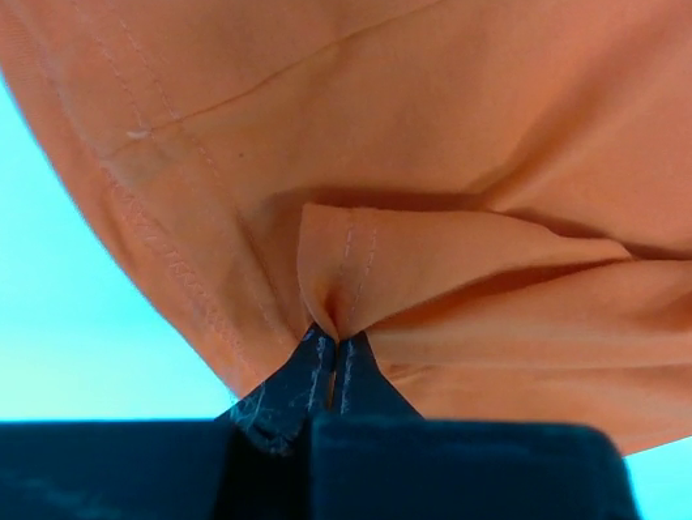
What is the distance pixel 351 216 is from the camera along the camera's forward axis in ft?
0.436

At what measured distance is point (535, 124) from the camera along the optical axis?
0.132 meters

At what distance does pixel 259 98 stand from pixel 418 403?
112 mm

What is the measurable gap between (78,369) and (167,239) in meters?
0.066

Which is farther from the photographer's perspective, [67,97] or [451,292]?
[451,292]

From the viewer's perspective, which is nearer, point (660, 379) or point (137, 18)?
point (137, 18)

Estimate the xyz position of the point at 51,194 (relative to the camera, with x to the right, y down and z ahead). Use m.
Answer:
(-0.074, -0.016, 0.130)

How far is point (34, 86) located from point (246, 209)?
52 millimetres

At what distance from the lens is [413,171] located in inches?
5.21

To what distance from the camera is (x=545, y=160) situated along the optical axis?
13.5 cm

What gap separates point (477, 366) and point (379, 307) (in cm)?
4.5

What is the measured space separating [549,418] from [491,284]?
0.077 meters

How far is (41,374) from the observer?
16.4 cm

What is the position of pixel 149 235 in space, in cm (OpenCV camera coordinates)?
(-5.0, -0.6, 13.1)

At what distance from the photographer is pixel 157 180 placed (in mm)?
123

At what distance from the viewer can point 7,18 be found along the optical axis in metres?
0.103

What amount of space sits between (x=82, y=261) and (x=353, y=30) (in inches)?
3.71

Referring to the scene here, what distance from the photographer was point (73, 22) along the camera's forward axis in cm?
10.4

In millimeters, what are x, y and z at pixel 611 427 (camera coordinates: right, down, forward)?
(106, 67, 197)

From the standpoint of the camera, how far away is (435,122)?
12.6cm

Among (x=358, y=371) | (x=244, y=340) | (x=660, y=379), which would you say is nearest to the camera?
(x=358, y=371)

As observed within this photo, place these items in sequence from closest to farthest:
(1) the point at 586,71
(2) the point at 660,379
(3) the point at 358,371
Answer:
(3) the point at 358,371 < (1) the point at 586,71 < (2) the point at 660,379
